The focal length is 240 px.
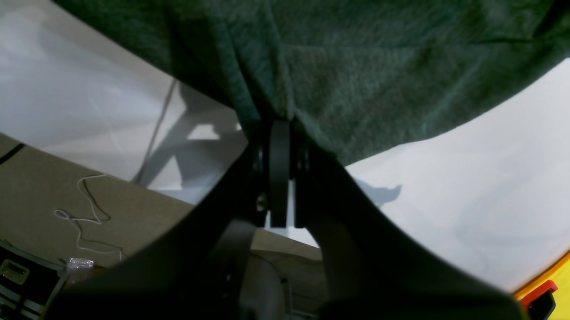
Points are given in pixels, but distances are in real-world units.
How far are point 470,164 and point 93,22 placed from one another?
0.204 m

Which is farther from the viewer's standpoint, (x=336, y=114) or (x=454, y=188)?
(x=454, y=188)

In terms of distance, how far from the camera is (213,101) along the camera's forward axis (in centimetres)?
11.2

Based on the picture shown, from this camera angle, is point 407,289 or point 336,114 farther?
point 336,114

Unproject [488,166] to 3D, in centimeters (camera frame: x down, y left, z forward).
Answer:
(0.4, -12.7, 15.1)

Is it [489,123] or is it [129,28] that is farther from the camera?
[489,123]

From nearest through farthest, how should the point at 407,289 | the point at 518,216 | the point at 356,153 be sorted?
the point at 407,289 → the point at 356,153 → the point at 518,216

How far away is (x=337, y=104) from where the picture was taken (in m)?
0.116

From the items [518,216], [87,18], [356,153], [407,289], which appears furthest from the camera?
[518,216]

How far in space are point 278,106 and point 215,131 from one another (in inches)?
1.43

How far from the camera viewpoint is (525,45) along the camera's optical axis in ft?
0.352

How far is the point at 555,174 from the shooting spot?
0.158 metres

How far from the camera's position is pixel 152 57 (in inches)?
3.93

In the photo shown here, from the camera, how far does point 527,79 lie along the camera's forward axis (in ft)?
0.373

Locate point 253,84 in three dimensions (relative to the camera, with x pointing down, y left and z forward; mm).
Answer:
(-33, 14, 106)

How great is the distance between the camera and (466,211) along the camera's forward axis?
0.175 meters

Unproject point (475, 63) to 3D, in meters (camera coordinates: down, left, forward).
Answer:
(-0.045, -0.087, 0.111)

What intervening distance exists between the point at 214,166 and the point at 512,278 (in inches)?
11.94

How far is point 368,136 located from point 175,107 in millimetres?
96

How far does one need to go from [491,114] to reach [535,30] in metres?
0.040

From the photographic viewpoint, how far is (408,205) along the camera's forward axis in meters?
0.167

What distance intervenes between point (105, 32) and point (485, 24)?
0.511ft

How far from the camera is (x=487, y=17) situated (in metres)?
0.101
